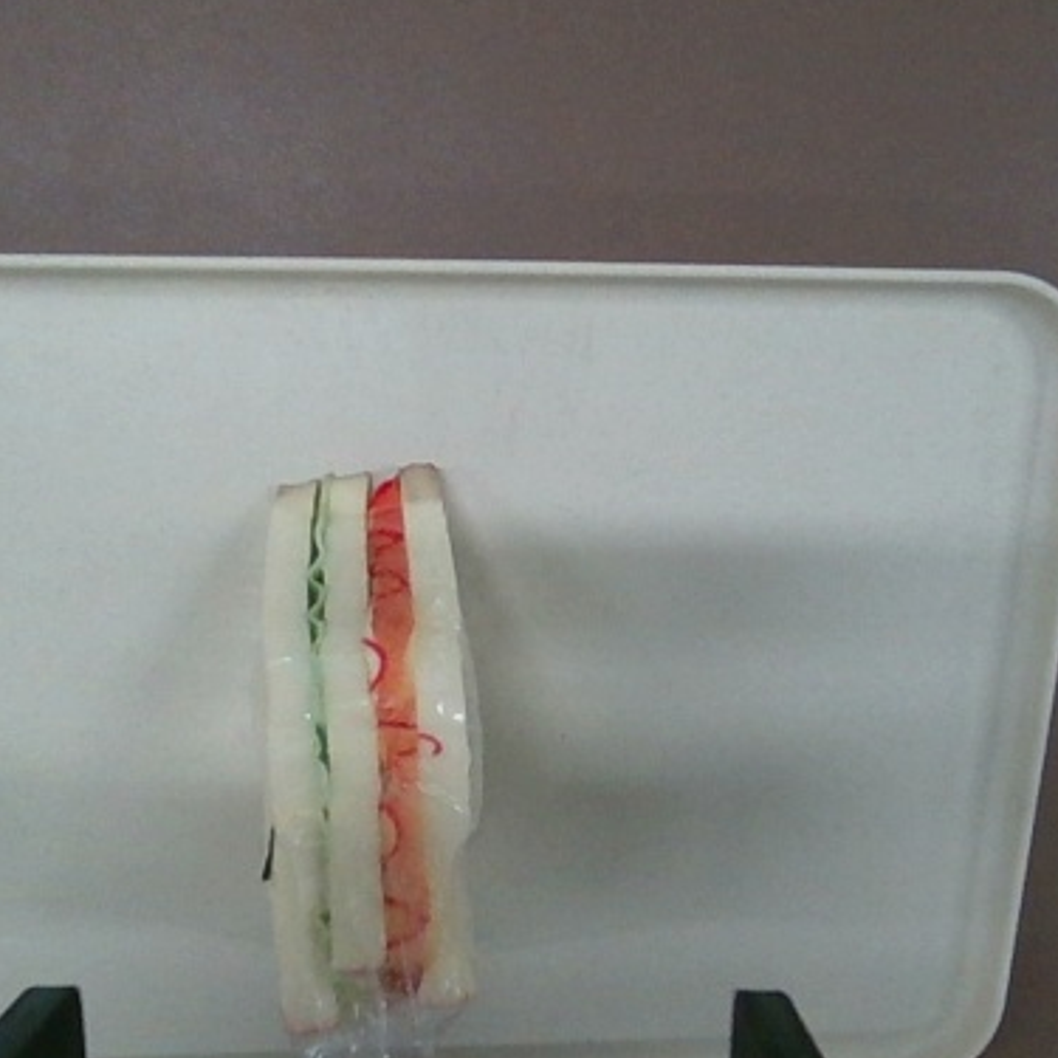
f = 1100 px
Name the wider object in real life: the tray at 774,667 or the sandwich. The tray
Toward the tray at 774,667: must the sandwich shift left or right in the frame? Right
